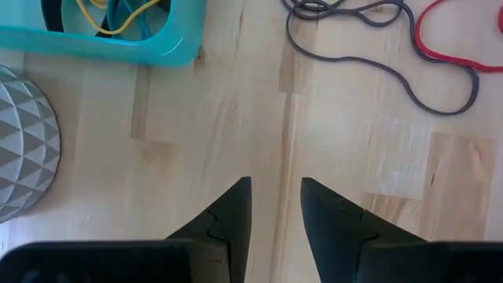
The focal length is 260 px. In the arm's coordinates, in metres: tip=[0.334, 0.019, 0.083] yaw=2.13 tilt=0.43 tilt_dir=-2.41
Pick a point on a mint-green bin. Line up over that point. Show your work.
Mint-green bin: pixel (170, 48)
Spot straight below the gripper: (276, 178)
Offset right in the picture ~ -0.059 m
Offset up in the picture ~ 0.076 m
Picture right, in the arm's axes = (cos(yaw), sin(yaw)) = (cos(2.13), sin(2.13)) = (-0.531, 0.848)
Picture up, in the arm's axes = (-sin(yaw), cos(yaw)) = (-0.848, -0.531)
Move = offset right * picture right + offset up * picture up = -0.059 * (-0.531, 0.848) + 0.076 * (-0.848, -0.531) = (-0.033, -0.090) m
New position = tip + move = (0.334, 0.019) + (-0.033, -0.090) = (0.301, -0.071) m
Distance to move = sqrt((-0.033)**2 + (-0.090)**2) = 0.096 m
Lined up to begin with (within 0.02 m)? 0.096 >= 0.02, so no
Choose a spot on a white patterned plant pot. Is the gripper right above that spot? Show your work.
White patterned plant pot: pixel (28, 124)
Spot straight below the gripper: (276, 178)
Offset right in the picture ~ -0.165 m
Offset up in the picture ~ 0.037 m
Picture right, in the arm's axes = (cos(yaw), sin(yaw)) = (cos(2.13), sin(2.13)) = (-0.531, 0.848)
Picture up, in the arm's axes = (-sin(yaw), cos(yaw)) = (-0.848, -0.531)
Move = offset right * picture right + offset up * picture up = -0.165 * (-0.531, 0.848) + 0.037 * (-0.848, -0.531) = (0.056, -0.160) m
New position = tip + move = (0.334, 0.019) + (0.056, -0.160) = (0.390, -0.141) m
Distance to move = sqrt(0.056**2 + (-0.160)**2) = 0.170 m
Lined up (within 0.02 m)? 0.170 >= 0.02, so no
